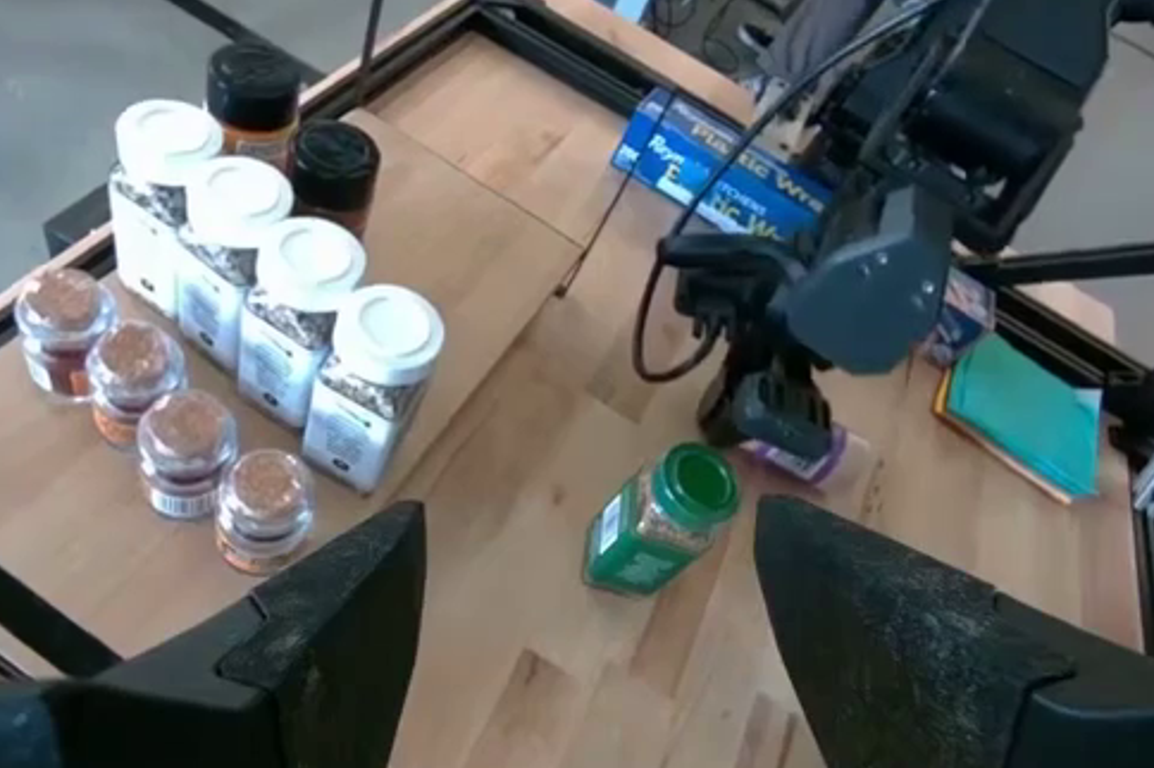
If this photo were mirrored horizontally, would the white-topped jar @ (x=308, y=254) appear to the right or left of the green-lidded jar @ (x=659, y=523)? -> Right.
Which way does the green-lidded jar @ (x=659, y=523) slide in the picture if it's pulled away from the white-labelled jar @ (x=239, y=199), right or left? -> Right.
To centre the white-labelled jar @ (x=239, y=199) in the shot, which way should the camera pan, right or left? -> Left.
